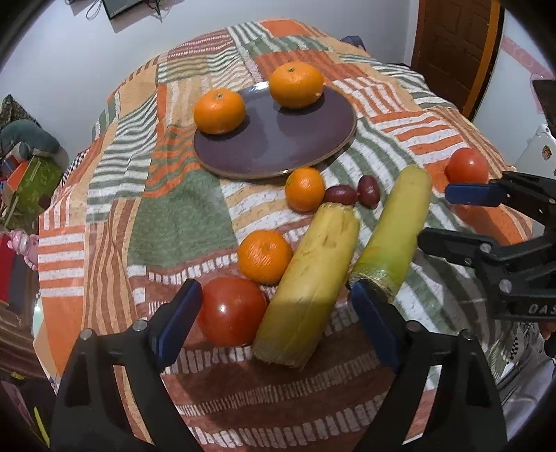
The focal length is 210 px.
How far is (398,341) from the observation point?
6.2 cm

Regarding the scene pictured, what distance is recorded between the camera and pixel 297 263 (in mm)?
122

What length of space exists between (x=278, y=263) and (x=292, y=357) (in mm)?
59

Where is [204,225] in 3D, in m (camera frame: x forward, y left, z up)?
(0.185, 0.067, -0.001)

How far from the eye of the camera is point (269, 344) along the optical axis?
0.331 ft

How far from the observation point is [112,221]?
185mm

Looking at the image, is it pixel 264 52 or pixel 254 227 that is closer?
pixel 254 227

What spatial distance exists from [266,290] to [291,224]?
0.054 meters

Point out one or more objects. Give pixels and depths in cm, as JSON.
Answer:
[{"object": "purple plate", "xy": [295, 150], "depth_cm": 20.9}, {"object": "small mandarin", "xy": [265, 256], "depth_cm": 13.4}, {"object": "striped patchwork bedspread", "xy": [115, 195], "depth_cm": 20.9}, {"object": "greener gourd", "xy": [393, 228], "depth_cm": 11.7}]

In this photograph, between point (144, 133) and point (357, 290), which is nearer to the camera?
point (357, 290)

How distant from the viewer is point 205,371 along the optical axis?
0.112 meters

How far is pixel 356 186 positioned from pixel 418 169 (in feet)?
0.190

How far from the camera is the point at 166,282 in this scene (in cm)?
15.7

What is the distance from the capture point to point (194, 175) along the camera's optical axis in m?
0.208

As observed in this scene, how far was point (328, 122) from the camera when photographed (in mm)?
221

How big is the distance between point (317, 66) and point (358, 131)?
0.204 metres

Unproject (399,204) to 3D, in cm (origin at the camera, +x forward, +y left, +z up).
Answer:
(12.5, -8.0, 1.3)

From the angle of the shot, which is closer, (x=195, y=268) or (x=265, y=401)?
(x=265, y=401)
